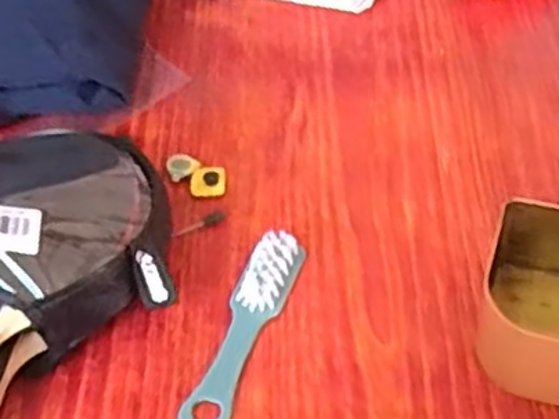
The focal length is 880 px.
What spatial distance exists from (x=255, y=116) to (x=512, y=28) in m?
0.227

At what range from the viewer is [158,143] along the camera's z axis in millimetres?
677

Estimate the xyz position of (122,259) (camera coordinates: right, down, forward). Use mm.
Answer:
(-92, 31, 542)

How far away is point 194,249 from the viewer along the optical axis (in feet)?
1.966

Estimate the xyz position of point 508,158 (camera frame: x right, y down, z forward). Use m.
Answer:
(0.165, -0.036, 0.626)

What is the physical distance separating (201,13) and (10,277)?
1.121 ft

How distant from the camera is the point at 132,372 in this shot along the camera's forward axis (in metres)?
0.534

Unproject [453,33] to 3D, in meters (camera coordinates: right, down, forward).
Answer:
(0.144, -0.143, 0.729)

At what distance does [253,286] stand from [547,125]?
256 mm

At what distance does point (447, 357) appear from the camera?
51.7cm

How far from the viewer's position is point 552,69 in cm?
68.3

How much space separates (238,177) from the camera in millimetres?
641

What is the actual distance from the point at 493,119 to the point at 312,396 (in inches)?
10.51

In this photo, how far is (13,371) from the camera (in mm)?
527

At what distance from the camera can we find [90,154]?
620 millimetres

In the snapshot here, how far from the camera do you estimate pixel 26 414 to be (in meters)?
0.524
